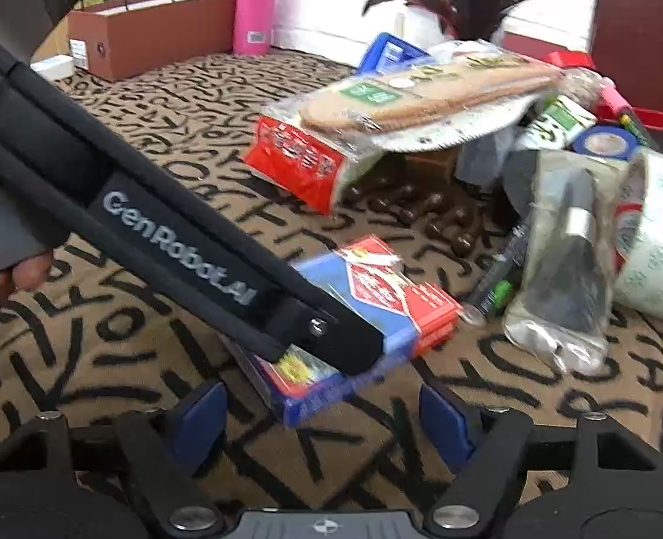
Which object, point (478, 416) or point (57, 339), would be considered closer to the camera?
point (478, 416)

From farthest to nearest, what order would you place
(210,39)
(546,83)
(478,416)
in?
(210,39), (546,83), (478,416)

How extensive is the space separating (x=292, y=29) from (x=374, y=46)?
44.1 cm

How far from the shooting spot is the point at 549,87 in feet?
0.990

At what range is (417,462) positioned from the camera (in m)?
0.145

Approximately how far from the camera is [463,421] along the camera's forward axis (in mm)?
100

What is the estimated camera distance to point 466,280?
0.233m

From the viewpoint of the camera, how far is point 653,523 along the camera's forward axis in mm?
45

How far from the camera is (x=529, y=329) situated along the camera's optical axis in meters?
0.188

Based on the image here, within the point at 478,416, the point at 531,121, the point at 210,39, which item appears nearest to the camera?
the point at 478,416

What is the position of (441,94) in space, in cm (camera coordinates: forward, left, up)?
(26.3, -7.0, 11.1)

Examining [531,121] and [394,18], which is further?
[394,18]

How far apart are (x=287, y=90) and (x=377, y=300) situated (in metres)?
0.377

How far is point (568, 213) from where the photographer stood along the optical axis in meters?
0.224

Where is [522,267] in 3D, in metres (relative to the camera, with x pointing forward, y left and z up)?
(0.215, -0.098, 0.002)

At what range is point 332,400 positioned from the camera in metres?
0.161

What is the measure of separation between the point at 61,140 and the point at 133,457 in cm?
6.5

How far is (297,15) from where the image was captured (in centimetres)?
67.4

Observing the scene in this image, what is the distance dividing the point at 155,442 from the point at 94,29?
2.289ft

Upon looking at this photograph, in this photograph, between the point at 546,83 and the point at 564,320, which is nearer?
the point at 564,320

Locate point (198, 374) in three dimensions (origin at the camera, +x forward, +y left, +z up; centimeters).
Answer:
(17.1, 5.4, -4.2)

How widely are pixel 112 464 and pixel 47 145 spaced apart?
0.227ft

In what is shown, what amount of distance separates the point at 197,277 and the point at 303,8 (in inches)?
28.06
